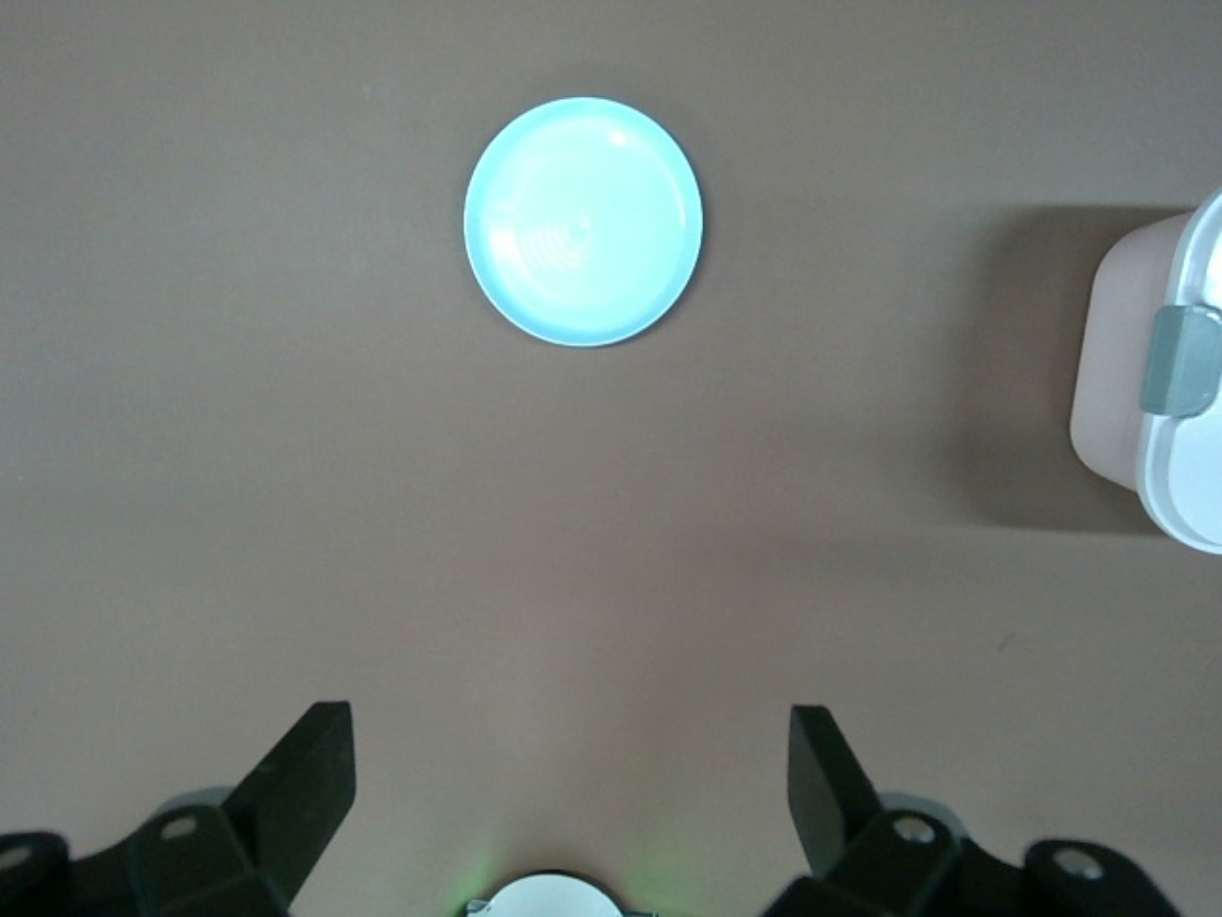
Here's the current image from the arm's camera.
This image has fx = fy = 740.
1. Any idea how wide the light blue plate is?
18.6 centimetres.
